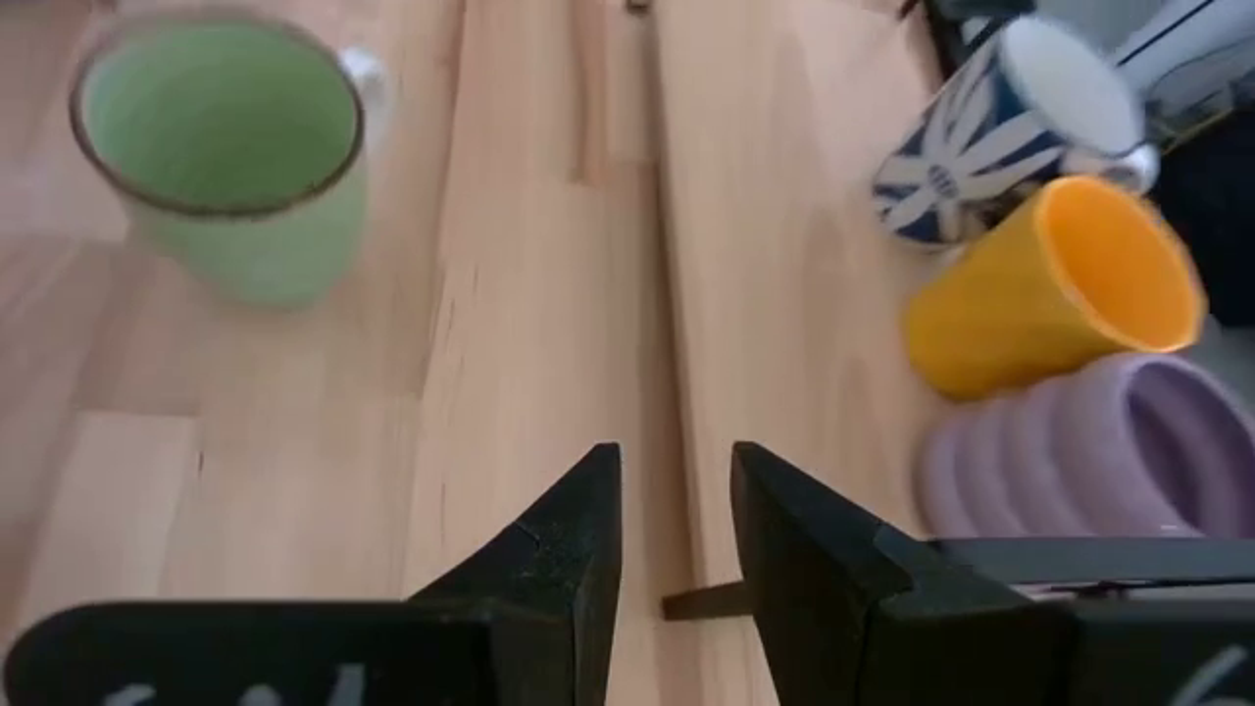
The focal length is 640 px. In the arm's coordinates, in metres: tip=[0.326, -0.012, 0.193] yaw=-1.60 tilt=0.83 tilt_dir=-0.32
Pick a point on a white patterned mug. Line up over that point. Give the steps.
White patterned mug: pixel (1034, 118)
Spot straight below the gripper: (511, 580)
Gap right in the image ≈ 0.201 m
Gap up in the image ≈ 0.191 m
Image right, in the arm's axes = (cos(yaw), sin(yaw)) = (cos(-1.60), sin(-1.60)) = (-0.029, -1.000)
Image up, in the arm's axes = (-sin(yaw), cos(yaw)) = (1.000, -0.029)
Move = gap right × image right + gap up × image up = 0.201 × (-0.029, -1.000) + 0.191 × (1.000, -0.029) = (0.185, -0.207) m
Goal = tip + move = (0.326, -0.012) + (0.185, -0.207) = (0.511, -0.219) m
Distance to move = √(0.185² + (-0.207)²) = 0.278 m
Already lined up (within 0.02 m)? 0.278 ≥ 0.02, so no
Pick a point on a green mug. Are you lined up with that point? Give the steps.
Green mug: pixel (228, 116)
Spot straight below the gripper: (511, 580)
Gap right in the image ≈ -0.136 m
Gap up in the image ≈ 0.164 m
Image right, in the arm's axes = (cos(yaw), sin(yaw)) = (cos(-1.60), sin(-1.60)) = (-0.029, -1.000)
Image up, in the arm's axes = (-sin(yaw), cos(yaw)) = (1.000, -0.029)
Move = gap right × image right + gap up × image up = -0.136 × (-0.029, -1.000) + 0.164 × (1.000, -0.029) = (0.168, 0.131) m
Goal = tip + move = (0.326, -0.012) + (0.168, 0.131) = (0.494, 0.119) m
Distance to move = √(0.168² + 0.131²) = 0.213 m
Lined up (within 0.02 m)? 0.213 ≥ 0.02, so no
